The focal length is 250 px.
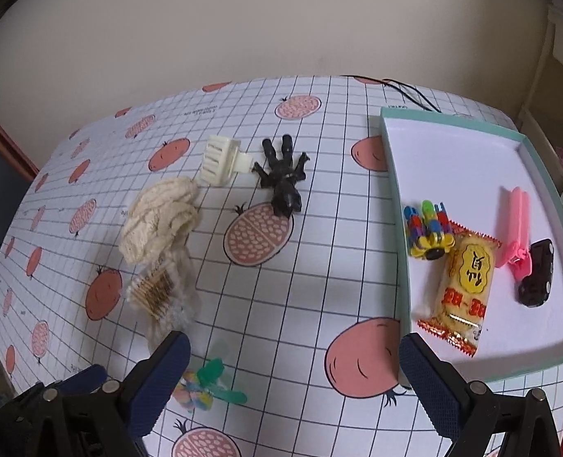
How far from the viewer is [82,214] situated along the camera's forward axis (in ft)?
1.069

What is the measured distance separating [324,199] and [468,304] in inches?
6.27

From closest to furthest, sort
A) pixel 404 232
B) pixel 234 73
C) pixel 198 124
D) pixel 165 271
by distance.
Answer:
pixel 404 232
pixel 165 271
pixel 198 124
pixel 234 73

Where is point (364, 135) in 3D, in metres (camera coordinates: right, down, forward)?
(0.099, -0.116, 0.284)

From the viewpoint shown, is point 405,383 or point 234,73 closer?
point 405,383

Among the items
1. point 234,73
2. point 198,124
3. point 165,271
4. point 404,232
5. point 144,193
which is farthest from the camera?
point 234,73

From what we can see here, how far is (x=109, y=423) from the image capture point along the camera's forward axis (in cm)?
4.1

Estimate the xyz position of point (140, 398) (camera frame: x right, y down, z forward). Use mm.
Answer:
(-47, 53, 58)

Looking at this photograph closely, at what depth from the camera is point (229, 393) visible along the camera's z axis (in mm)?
164

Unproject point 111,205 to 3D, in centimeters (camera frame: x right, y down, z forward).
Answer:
(-25.1, -4.2, 31.3)

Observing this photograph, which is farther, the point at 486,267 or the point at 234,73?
the point at 234,73

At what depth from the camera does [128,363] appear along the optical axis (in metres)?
0.189

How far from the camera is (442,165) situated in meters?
0.237

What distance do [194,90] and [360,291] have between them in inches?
19.24

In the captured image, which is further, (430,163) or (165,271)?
(430,163)

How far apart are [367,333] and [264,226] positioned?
0.435ft

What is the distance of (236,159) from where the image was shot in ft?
0.884

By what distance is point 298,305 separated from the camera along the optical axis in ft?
0.636

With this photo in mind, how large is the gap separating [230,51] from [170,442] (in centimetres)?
63.3

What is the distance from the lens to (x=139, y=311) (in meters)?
0.185

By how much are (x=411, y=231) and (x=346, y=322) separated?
0.286 ft

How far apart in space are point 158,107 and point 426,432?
0.650 m

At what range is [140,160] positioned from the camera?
1.159 feet
